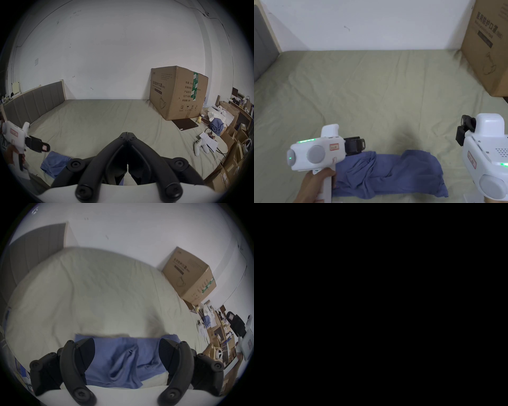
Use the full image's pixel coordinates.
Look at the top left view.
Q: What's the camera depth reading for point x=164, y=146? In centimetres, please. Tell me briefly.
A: In this image, the depth of point x=164, y=146 is roughly 36.9 cm.
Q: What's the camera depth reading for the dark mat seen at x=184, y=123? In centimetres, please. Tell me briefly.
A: In this image, the depth of the dark mat seen at x=184, y=123 is roughly 56.2 cm.
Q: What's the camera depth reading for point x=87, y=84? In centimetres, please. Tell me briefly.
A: In this image, the depth of point x=87, y=84 is roughly 107.6 cm.
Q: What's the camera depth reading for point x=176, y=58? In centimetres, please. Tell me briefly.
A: In this image, the depth of point x=176, y=58 is roughly 95.9 cm.
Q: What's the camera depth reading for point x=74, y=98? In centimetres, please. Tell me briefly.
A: In this image, the depth of point x=74, y=98 is roughly 114.1 cm.
